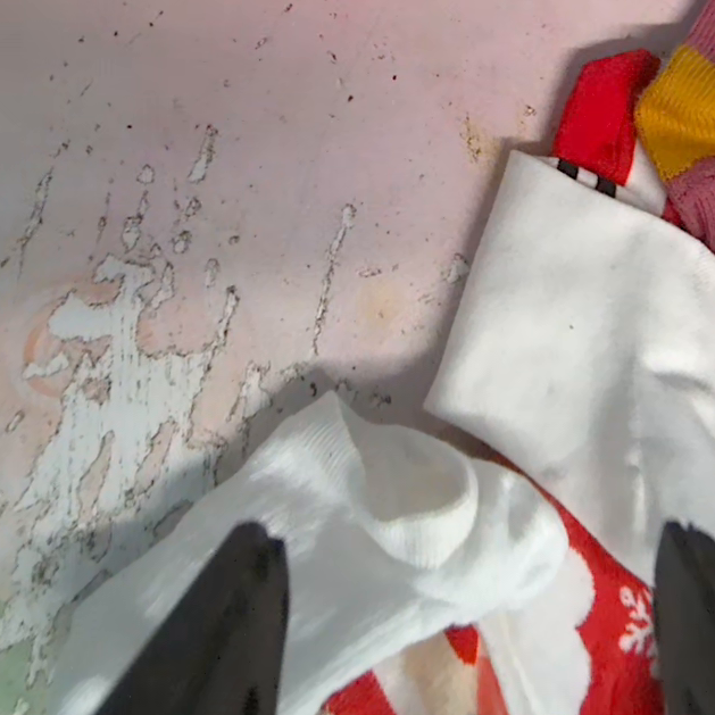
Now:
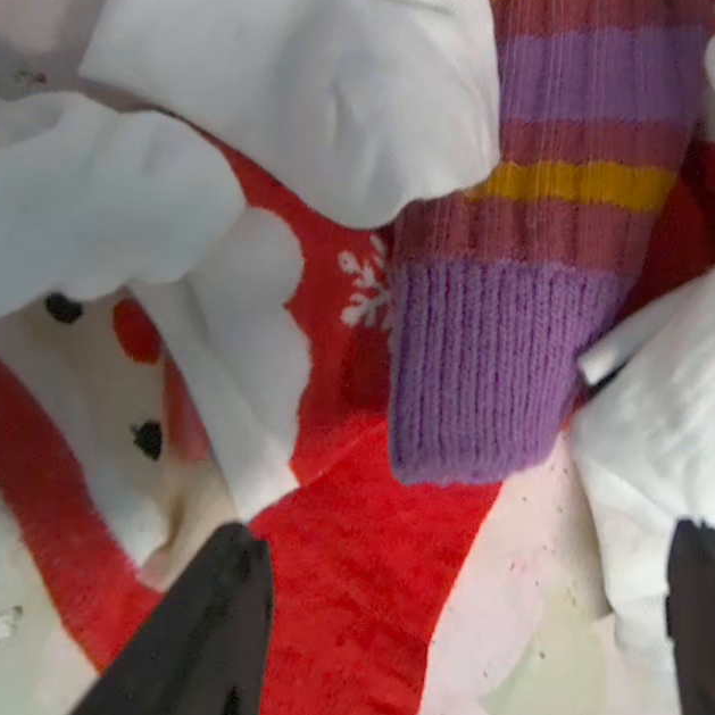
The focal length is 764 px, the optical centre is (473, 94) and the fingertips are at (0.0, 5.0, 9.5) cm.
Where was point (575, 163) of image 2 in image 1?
out of view
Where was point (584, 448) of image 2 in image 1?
out of view
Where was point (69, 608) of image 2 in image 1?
out of view
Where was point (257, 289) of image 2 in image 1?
[557, 613]
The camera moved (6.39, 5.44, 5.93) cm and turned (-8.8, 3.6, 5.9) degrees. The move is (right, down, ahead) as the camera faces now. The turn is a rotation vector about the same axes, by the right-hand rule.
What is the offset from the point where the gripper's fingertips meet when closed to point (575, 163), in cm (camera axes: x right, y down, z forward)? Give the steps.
Match in image 1: out of view, so can't triangulate
Depth: about 17.3 cm
Right of the camera: about 2.3 cm
Down from the camera: about 1.4 cm
Offset = (right, down, depth) - fingertips = (2.3, 1.4, 17.3) - (0.0, 5.0, 9.5) = (2.3, -3.6, 7.8) cm
Is that point where the fingertips would close? no
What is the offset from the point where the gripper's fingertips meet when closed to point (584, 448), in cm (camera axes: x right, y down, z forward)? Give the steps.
Match in image 1: out of view, so can't triangulate
Depth: about 16.0 cm
Right of the camera: about 2.3 cm
Down from the camera: about 6.9 cm
Offset = (right, down, depth) - fingertips = (2.3, 6.9, 16.0) - (0.0, 5.0, 9.5) = (2.3, 1.9, 6.5) cm
Is that point where the fingertips would close? no
